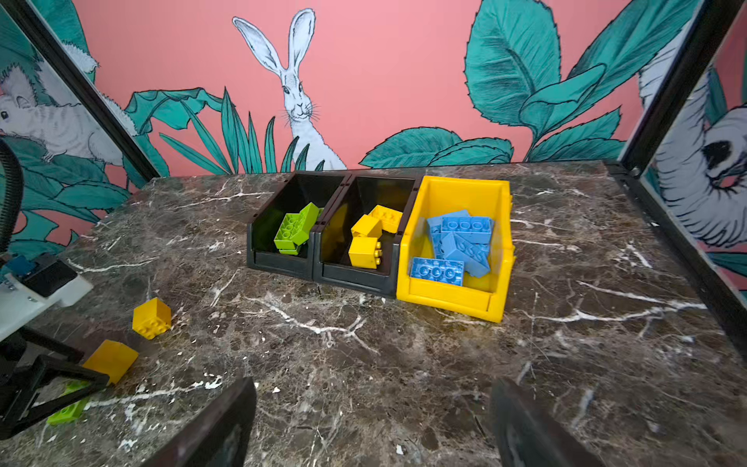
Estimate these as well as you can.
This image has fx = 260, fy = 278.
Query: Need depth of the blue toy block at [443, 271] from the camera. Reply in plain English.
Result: From the lens, the blue toy block at [443, 271] is about 12.8 inches away.
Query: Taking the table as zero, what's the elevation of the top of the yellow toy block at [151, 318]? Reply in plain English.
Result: Measured up from the table, the highest point of the yellow toy block at [151, 318] is at 1.3 inches.
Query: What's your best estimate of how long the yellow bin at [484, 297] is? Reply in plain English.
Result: Physically, the yellow bin at [484, 297] is about 7.2 inches in length.
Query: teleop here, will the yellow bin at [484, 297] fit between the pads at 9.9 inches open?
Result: Yes
